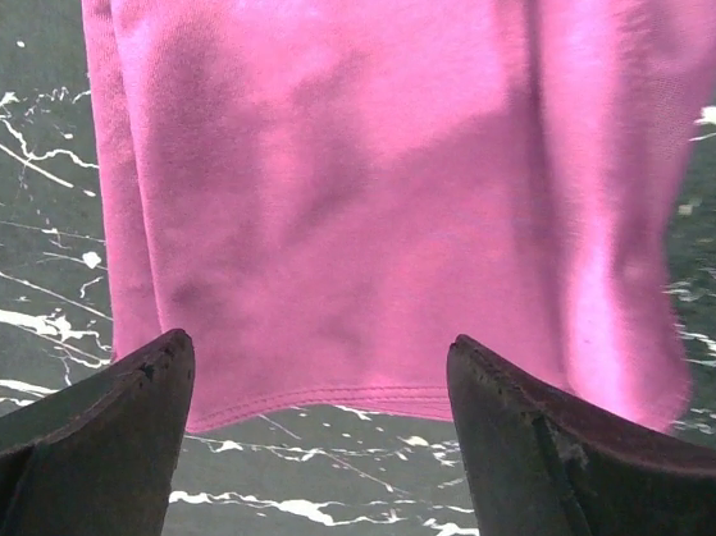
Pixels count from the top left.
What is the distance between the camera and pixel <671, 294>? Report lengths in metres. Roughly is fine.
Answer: 0.21
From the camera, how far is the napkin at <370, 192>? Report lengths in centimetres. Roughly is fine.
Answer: 19
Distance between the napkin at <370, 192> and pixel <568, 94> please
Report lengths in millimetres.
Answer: 66
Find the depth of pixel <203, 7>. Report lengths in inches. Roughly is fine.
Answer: 6
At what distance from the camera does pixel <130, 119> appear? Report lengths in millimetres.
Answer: 170
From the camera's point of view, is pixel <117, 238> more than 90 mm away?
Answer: Yes.
